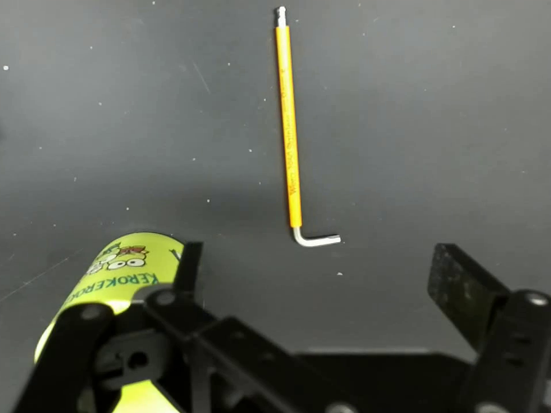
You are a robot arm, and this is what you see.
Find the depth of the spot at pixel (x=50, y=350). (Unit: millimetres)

Maybe 89mm.

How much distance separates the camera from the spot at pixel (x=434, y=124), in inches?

11.6in from the camera.

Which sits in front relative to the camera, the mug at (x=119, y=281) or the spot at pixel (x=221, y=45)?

Going with the mug at (x=119, y=281).

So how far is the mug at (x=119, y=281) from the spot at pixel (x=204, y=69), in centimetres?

Estimated: 14.0cm.

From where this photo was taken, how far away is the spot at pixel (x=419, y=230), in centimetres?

Somewhere near 31.8cm.

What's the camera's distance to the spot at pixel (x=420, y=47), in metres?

0.277m or so.

